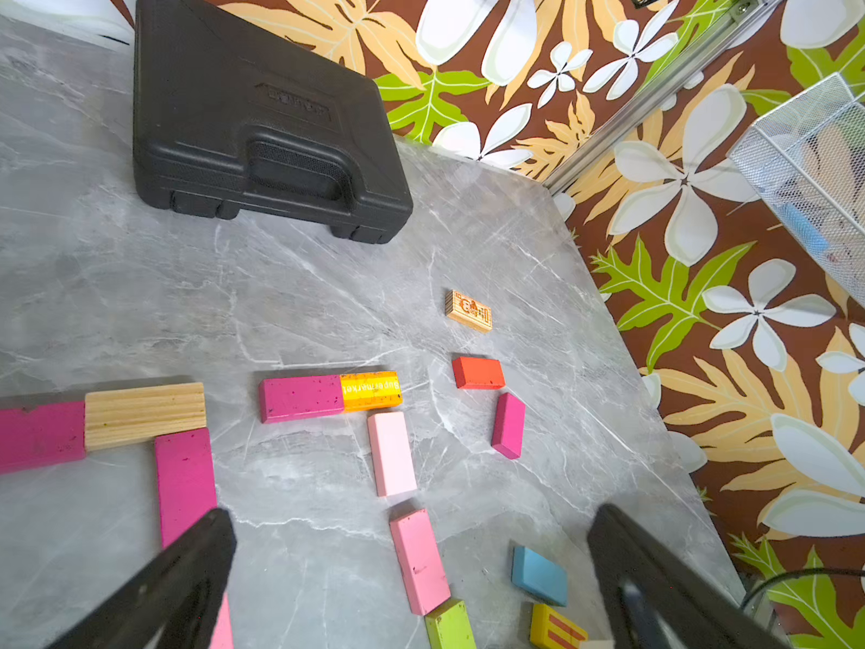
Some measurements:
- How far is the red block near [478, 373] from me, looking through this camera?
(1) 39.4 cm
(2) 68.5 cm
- (1) 39.4 cm
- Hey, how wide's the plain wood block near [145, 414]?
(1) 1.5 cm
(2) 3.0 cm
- (2) 3.0 cm
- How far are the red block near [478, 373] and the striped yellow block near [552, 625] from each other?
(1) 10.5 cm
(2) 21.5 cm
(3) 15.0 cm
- (2) 21.5 cm
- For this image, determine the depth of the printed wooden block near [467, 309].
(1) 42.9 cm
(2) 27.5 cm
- (1) 42.9 cm
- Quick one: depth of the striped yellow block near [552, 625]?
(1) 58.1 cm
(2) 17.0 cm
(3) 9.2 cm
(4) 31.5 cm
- (4) 31.5 cm
